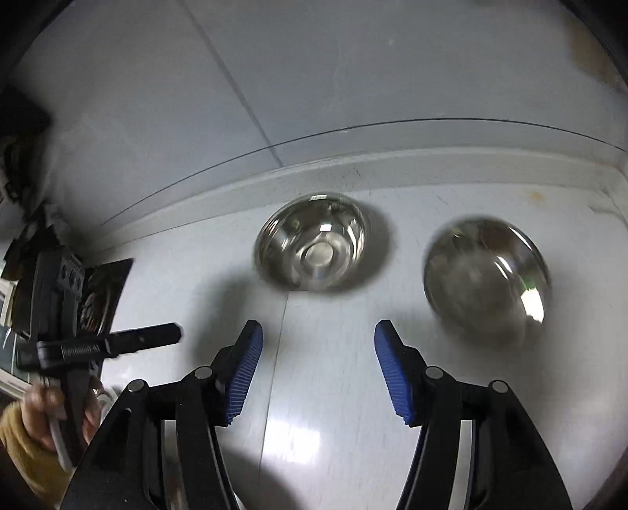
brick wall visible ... N
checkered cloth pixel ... not in this picture
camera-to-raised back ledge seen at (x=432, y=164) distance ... 27.9 centimetres
